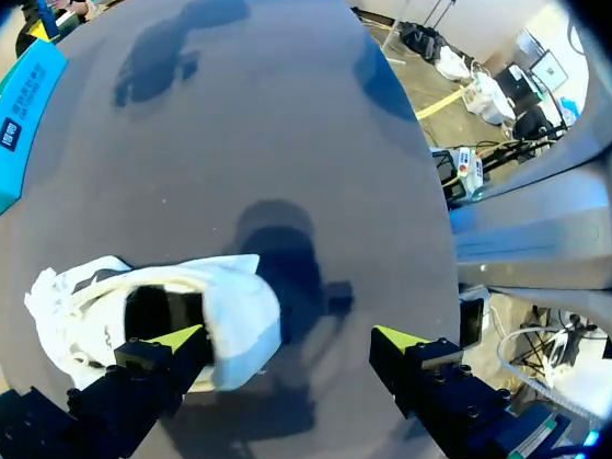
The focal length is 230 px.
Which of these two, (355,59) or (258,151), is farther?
(355,59)

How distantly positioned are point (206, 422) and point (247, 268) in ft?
0.594

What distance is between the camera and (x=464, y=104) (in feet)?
4.424

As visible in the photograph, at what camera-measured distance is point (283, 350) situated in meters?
0.191

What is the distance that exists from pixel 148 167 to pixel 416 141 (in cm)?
30.8

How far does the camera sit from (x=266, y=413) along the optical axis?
0.177 metres

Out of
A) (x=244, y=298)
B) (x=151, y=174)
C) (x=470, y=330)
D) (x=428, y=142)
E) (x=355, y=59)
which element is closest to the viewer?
(x=244, y=298)

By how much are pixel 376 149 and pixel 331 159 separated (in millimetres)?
55

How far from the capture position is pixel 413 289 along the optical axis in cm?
21.8

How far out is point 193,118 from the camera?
21.3cm

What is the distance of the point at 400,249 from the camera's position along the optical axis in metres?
0.222

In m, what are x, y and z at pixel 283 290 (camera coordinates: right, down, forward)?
(-0.020, 0.054, 0.200)

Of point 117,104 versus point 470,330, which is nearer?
point 117,104

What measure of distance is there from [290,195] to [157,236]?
5.35 inches

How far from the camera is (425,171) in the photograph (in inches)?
9.54

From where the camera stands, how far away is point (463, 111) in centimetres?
132.7

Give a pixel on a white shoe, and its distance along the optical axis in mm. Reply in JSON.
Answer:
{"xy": [217, 307], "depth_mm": 93}

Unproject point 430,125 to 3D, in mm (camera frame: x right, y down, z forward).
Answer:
(809, -673, 1225)
